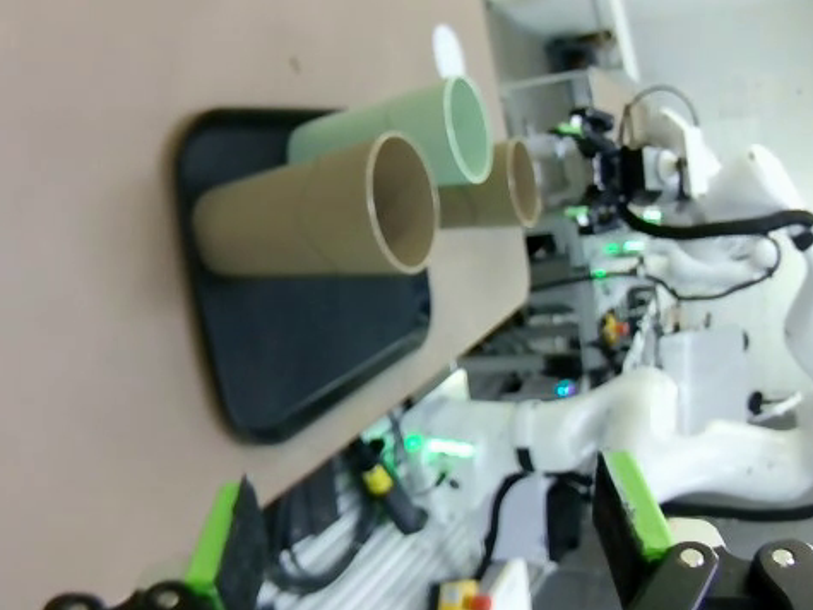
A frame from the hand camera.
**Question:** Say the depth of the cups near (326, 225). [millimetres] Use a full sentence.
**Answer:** Seen from the camera, the cups near (326, 225) lies at a depth of 362mm.

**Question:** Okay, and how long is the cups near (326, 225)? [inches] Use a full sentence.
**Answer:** Measured end to end, the cups near (326, 225) is approximately 6.7in.

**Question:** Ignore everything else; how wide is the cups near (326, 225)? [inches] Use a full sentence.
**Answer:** The cups near (326, 225) is roughly 2.9in across.

